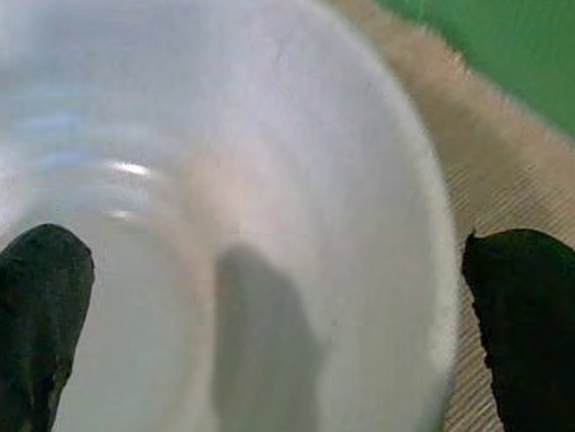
Need depth of the spot at [340, 396] from the camera.
=> 4.1 in
Looking at this photo, would you say the spot at [185, 359] is nearer to the camera than the spot at [509, 369]?
=> No
Which one is less deep in the scene, the spot at [446, 360] or the spot at [39, 177]?
=> The spot at [446, 360]
Depth reading at the spot at [33, 12]?
=> 5.4 in
Distance between the spot at [33, 12] and the spot at [340, 396] please
=> 4.4 in
